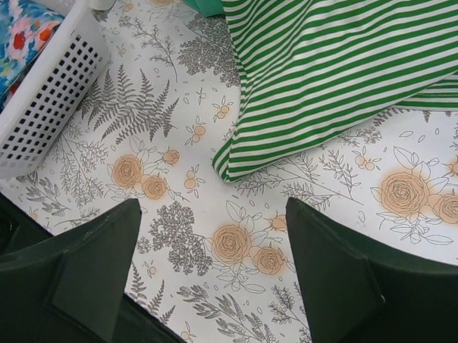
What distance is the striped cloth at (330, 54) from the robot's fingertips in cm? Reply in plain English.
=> The gap from the gripper tips to the striped cloth at (330, 54) is around 20.0 cm.
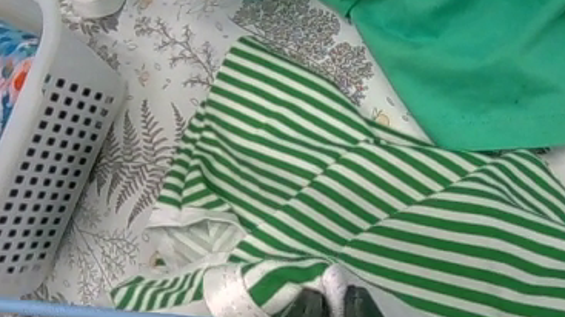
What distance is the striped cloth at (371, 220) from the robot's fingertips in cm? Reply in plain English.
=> The gap from the gripper tips to the striped cloth at (371, 220) is around 17.5 cm.
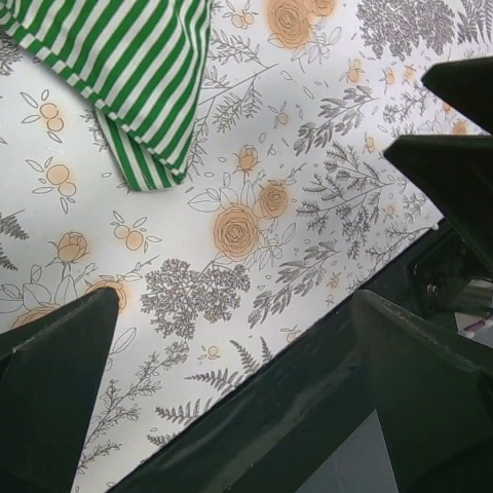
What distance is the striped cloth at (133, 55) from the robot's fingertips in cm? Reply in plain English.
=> The gap from the gripper tips to the striped cloth at (133, 55) is around 15.7 cm.
